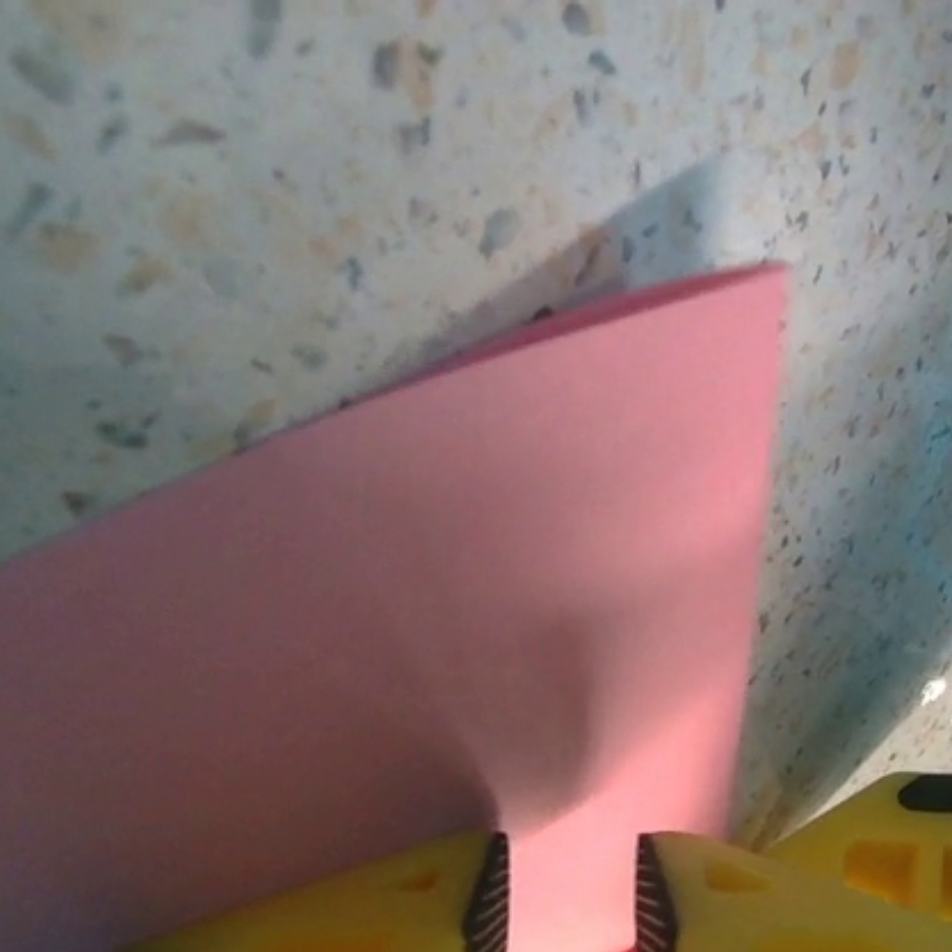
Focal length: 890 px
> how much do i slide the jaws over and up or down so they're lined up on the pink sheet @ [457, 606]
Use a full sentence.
The end effector points straight at the pink sheet @ [457, 606] after shifting 0.4 inches left and 1.4 inches up.
